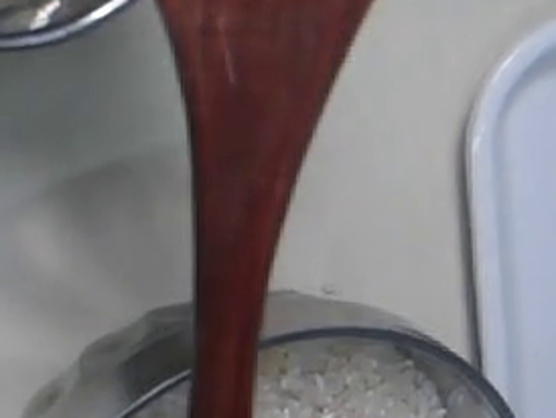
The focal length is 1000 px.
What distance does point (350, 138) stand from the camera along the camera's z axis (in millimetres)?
273

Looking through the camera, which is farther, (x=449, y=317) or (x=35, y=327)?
(x=449, y=317)

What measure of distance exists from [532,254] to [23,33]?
0.203 metres

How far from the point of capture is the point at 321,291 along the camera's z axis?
283mm

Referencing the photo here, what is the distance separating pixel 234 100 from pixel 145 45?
0.149m

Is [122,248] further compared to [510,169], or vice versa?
[510,169]

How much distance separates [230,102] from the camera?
0.321ft

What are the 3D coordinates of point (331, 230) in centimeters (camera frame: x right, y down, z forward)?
(1.5, 0.6, 27.9)

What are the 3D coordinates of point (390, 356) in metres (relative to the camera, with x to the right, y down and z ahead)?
(0.027, 0.036, 0.244)

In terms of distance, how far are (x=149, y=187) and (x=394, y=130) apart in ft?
0.236

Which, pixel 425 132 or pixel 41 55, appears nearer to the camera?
pixel 41 55

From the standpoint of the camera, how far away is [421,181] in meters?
0.287

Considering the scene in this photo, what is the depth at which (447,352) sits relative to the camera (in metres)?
0.234

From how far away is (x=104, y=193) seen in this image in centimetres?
24.7

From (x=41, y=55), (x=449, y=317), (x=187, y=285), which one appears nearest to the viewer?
(x=41, y=55)

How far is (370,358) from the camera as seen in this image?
0.798 feet

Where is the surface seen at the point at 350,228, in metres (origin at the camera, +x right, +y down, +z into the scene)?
(0.020, 0.005, 0.281)

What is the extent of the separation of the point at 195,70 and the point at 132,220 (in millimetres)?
158

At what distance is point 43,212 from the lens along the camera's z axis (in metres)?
0.242

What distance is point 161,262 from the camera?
259 mm

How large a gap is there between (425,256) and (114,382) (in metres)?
0.124

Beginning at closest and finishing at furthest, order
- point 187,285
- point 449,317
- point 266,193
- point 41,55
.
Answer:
1. point 266,193
2. point 41,55
3. point 187,285
4. point 449,317
